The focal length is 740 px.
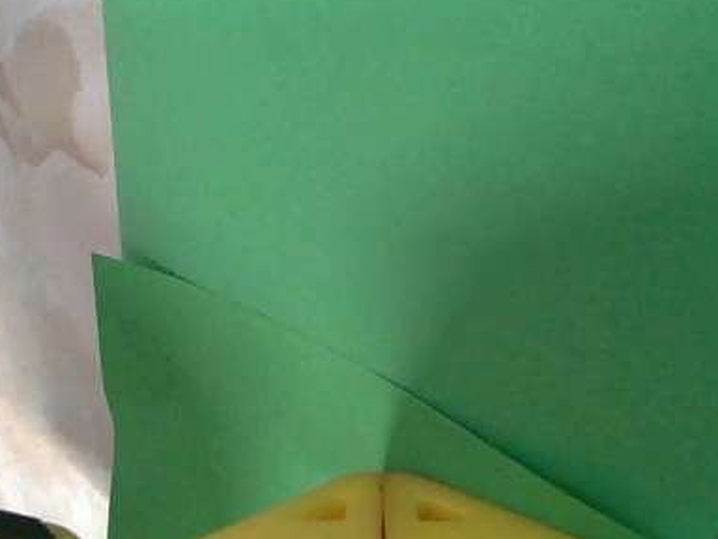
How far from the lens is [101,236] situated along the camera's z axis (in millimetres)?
133

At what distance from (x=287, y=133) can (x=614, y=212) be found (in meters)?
0.043

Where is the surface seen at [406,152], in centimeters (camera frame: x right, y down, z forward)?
(0.5, -1.3, 7.8)

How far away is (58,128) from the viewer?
134 mm

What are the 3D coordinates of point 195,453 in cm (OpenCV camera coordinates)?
(-2.7, 3.1, 12.5)

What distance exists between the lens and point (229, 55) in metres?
0.095

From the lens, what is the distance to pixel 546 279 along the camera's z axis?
0.070 metres

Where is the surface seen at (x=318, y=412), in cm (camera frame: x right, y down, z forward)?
(-0.5, 1.9, 9.9)

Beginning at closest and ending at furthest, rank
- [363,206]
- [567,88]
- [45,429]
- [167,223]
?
[567,88] < [363,206] < [167,223] < [45,429]

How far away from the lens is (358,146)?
8.3cm

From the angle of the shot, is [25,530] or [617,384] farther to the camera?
[25,530]

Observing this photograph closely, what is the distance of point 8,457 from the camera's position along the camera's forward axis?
8.07 inches

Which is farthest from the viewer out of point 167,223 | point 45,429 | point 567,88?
point 45,429

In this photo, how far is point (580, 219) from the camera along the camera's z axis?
0.218 feet

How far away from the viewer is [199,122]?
4.07 inches

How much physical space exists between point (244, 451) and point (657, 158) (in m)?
0.079

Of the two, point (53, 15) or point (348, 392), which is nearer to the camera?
point (348, 392)

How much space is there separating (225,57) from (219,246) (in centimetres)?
2.7

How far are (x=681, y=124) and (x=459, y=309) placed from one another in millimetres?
30

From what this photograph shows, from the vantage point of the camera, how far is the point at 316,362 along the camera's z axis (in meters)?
0.097

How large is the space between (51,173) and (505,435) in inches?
4.05

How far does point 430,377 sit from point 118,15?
0.238 feet
